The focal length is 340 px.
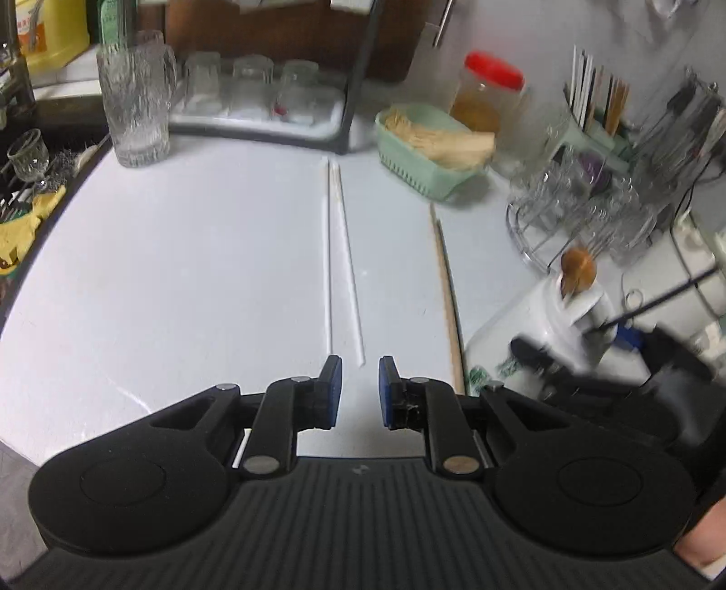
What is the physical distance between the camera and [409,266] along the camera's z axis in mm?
350

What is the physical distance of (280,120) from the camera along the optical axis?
40.5 centimetres

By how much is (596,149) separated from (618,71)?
0.185 m

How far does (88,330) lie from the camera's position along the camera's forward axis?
225mm

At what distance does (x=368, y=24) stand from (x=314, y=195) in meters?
0.200

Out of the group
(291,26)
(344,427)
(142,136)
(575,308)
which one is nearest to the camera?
(575,308)

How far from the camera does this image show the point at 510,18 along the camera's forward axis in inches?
14.02

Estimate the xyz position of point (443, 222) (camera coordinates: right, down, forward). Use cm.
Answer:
(9.6, -7.6, 39.9)

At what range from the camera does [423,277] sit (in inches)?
13.63

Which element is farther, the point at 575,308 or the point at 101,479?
the point at 575,308

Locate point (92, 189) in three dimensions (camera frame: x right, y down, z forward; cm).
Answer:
(-32.2, -11.5, 29.9)

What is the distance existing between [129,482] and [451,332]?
0.301m

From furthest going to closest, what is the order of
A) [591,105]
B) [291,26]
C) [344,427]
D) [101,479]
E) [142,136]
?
[591,105]
[291,26]
[142,136]
[344,427]
[101,479]

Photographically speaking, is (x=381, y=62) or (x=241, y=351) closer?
(x=241, y=351)

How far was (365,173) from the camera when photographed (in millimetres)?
411

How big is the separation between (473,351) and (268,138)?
1.136 feet

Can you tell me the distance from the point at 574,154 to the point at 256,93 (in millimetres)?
423

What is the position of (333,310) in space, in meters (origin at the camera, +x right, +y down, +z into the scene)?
(-0.026, 0.022, 0.301)

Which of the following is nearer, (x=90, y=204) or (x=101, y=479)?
(x=101, y=479)

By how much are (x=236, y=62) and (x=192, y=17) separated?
10.9cm

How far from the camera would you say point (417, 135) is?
38.9cm

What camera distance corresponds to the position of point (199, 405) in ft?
0.274

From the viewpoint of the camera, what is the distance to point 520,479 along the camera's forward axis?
5.2cm
